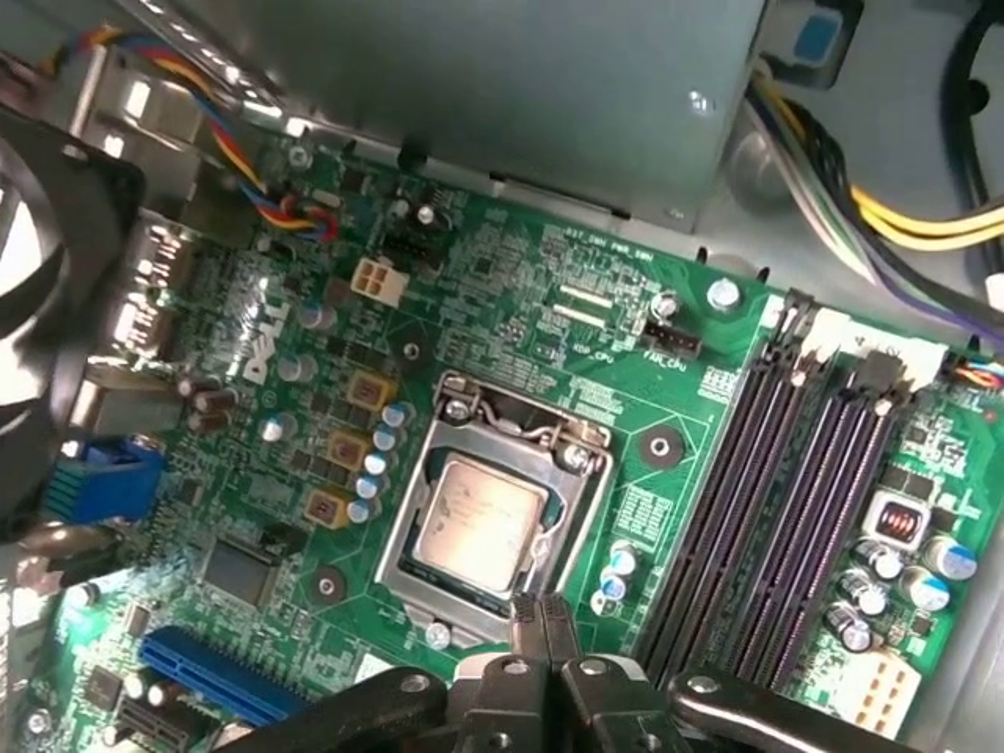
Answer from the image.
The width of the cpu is 0.029 m.
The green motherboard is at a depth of 0.192 m.
